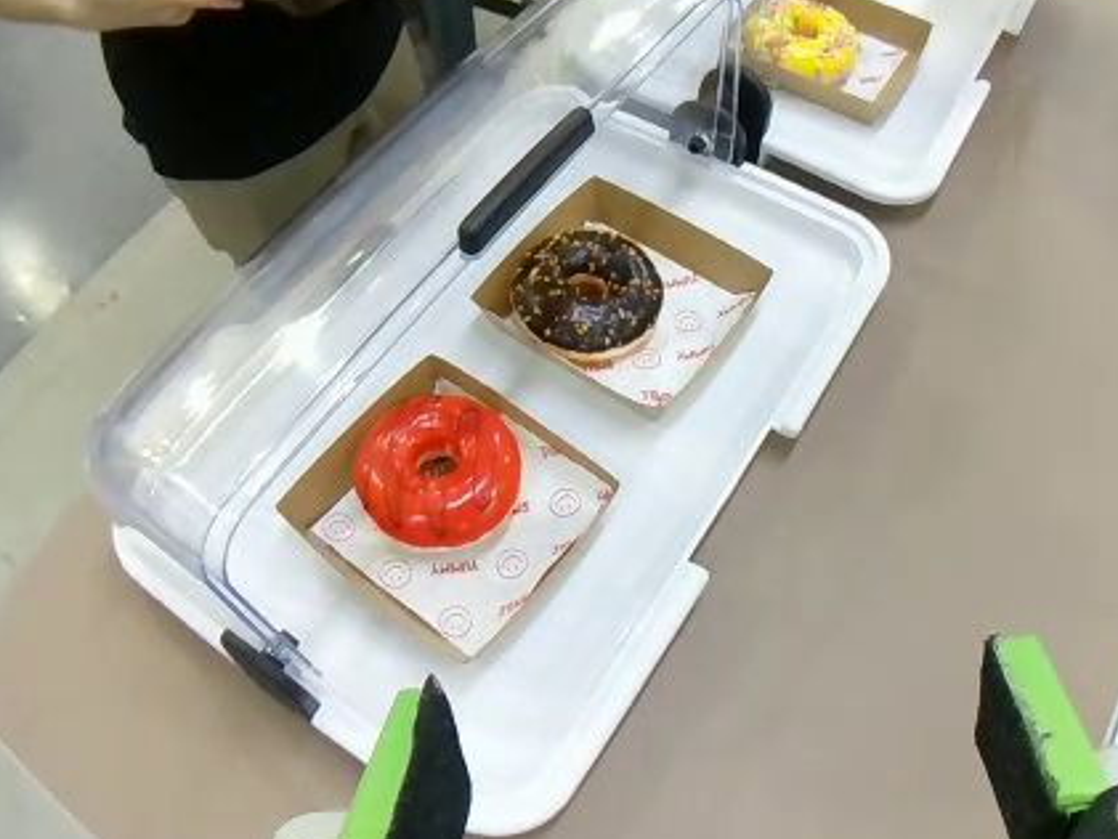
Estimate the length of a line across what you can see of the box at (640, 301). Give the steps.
True span ~ 14.5 cm
Endpoints: (526, 235), (724, 349)
Apparent span = sqrt((724 - 526)**2 + (349 - 235)**2) = 228 px
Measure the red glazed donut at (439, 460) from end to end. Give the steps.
True span ~ 8.8 cm
Endpoints: (357, 472), (519, 472)
Apparent span = 519 - 357 = 162 px
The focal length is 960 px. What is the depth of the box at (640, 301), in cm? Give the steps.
Distance = focal length * true span / apparent span = 960 * 14.5 / 228 = 61.1 cm
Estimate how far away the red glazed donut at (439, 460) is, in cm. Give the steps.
Distance = focal length * true span / apparent span = 960 * 8.8 / 162 = 52.1 cm
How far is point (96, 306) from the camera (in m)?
1.690
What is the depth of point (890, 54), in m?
0.757
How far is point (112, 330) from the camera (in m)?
1.661
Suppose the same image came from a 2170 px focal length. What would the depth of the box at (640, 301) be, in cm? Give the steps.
Distance = focal length * true span / apparent span = 2170 * 14.5 / 228 = 138.0 cm
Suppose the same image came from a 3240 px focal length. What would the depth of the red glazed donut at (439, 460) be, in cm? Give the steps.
Distance = focal length * true span / apparent span = 3240 * 8.8 / 162 = 176.0 cm
